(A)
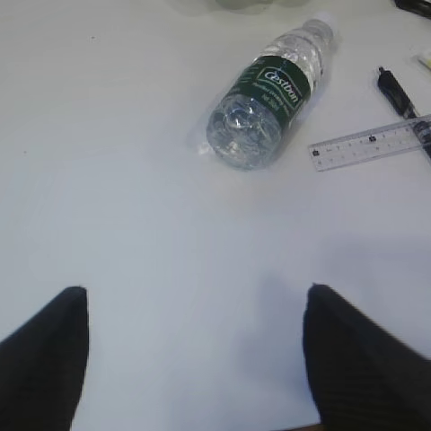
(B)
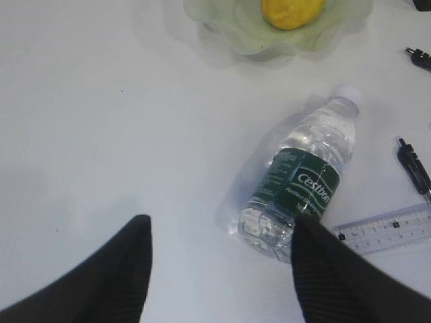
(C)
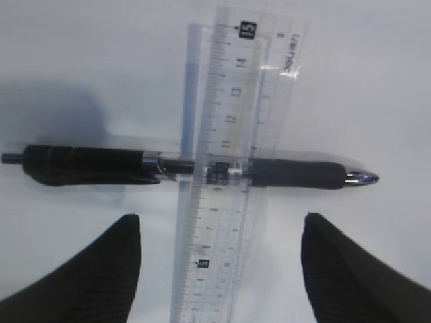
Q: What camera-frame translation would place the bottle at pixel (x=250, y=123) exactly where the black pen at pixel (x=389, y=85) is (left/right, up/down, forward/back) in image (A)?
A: Right 14.0 cm, then up 4.6 cm, then forward 6.5 cm.
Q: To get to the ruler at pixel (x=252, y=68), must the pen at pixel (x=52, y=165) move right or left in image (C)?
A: Right.
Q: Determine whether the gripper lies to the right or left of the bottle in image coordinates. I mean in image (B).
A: Left.
